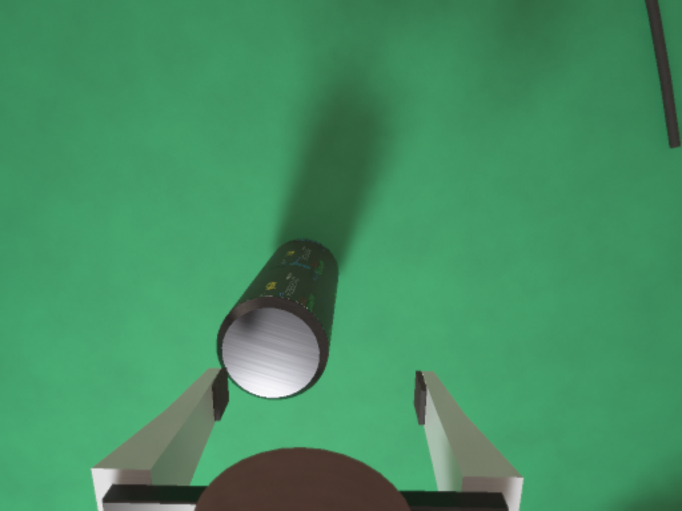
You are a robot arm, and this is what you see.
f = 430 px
closer to viewer the spot at (648, 224) vs the can at (283, 324): The can at (283, 324).
the spot at (80, 358) z-depth: 35.3 cm.
camera depth of the spot at (512, 224): 31.5 cm.
